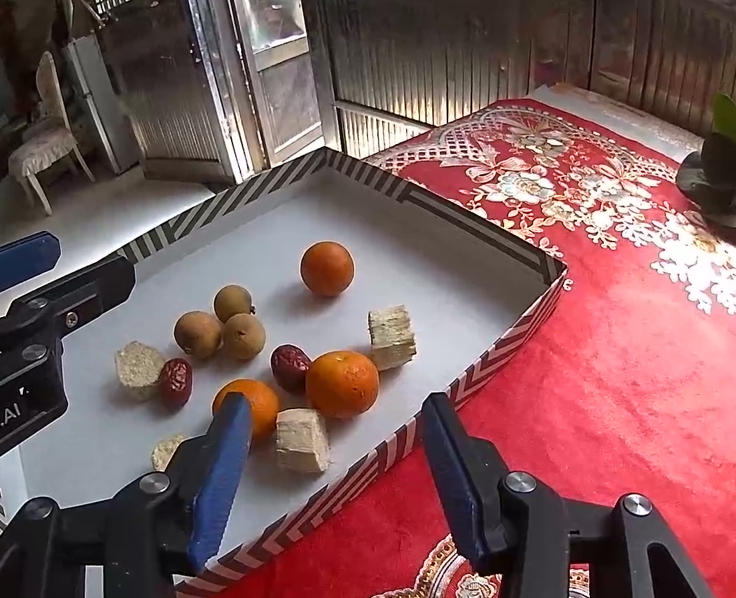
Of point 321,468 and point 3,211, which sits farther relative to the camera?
point 3,211

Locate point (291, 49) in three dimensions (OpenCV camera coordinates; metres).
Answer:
(-0.373, -1.318, 1.855)

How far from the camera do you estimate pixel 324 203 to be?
0.327 meters

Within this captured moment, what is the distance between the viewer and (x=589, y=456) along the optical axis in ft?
0.562

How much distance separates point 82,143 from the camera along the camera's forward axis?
2.230m

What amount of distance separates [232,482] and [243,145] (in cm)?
208.4

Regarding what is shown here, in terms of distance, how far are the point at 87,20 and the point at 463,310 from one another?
2.502 meters

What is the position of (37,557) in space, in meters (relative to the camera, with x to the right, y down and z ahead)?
(-0.057, 0.047, 0.044)

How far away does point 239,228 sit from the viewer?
31.4cm

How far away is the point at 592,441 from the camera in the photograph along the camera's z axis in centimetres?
17.7

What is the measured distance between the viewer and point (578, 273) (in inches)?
10.23

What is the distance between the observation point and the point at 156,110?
182.3 centimetres

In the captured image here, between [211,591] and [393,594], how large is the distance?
0.243ft

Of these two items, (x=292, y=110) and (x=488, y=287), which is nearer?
(x=488, y=287)

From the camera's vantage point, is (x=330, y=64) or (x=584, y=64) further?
(x=330, y=64)

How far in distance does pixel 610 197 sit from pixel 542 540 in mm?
352

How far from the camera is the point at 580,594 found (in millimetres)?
125
